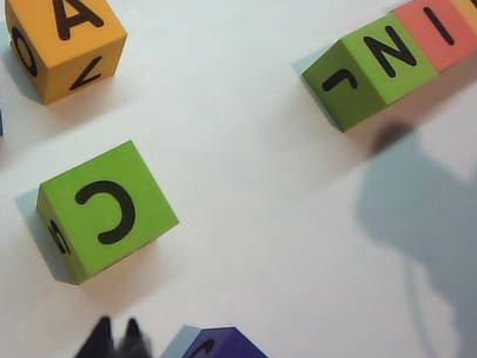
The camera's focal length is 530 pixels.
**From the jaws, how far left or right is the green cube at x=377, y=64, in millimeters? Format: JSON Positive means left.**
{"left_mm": -137}

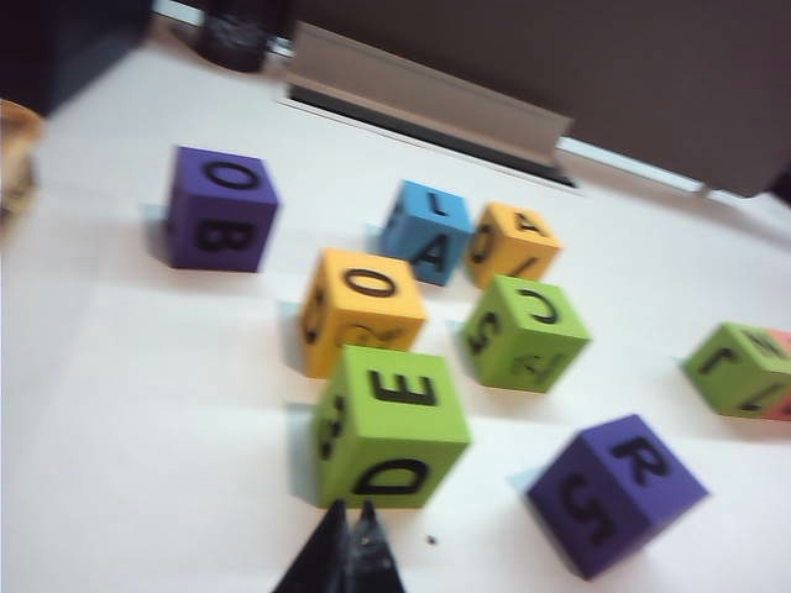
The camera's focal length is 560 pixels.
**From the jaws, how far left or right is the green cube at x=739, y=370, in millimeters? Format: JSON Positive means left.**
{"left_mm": -249}

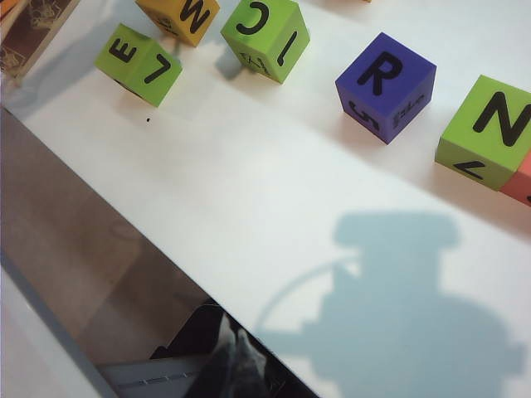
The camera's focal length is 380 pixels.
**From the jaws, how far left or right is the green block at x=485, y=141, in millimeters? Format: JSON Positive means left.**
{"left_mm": -143}

